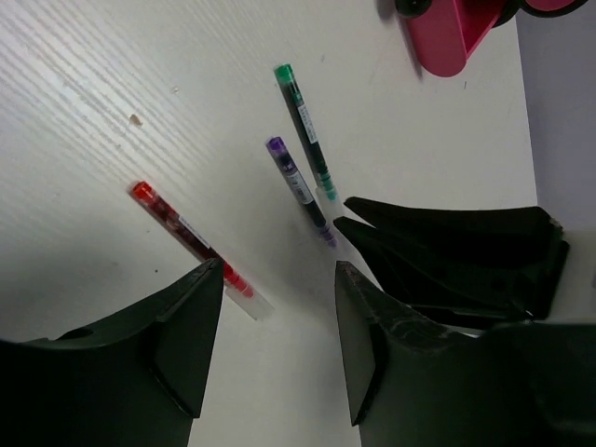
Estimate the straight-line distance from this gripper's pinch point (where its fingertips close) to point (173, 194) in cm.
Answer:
10.1

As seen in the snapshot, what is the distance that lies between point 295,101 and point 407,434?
23.3 centimetres

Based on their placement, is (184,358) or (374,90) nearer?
(184,358)

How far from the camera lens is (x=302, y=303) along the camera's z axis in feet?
1.044

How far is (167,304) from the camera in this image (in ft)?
0.309

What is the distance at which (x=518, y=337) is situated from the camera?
3.3 centimetres

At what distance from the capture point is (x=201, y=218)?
0.234 m

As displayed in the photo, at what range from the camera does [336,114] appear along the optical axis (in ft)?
0.984

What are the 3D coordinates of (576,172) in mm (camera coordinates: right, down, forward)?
(566, -107, 716)

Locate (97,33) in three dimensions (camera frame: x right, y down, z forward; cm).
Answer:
(-9.4, -9.4, 17.4)

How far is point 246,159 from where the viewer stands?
24.8cm

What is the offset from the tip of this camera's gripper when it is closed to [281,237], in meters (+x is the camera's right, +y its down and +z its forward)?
(-0.002, -0.008, 0.136)

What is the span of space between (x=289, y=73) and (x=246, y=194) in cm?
8.8

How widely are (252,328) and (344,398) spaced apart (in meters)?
0.180

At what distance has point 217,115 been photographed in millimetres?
227

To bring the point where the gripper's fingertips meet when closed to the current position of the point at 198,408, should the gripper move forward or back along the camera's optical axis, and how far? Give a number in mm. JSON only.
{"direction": "back", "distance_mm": 37}

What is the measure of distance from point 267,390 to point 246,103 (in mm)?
231

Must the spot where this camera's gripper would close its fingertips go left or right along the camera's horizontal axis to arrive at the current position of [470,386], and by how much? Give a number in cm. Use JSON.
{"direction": "right", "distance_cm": 2.6}

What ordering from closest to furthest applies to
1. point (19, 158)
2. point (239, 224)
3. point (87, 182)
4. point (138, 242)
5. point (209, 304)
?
point (209, 304), point (19, 158), point (87, 182), point (138, 242), point (239, 224)

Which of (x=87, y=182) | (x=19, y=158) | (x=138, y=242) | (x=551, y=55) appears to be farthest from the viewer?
(x=551, y=55)

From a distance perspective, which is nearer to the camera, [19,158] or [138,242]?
[19,158]

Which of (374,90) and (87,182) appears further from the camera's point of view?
(374,90)

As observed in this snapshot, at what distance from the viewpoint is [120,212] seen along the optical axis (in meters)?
0.199

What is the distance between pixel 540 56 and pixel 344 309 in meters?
0.661

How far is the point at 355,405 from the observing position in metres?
0.099

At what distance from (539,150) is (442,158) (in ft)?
1.378

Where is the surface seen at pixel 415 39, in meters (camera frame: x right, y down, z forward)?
(0.119, -0.179, 0.346)
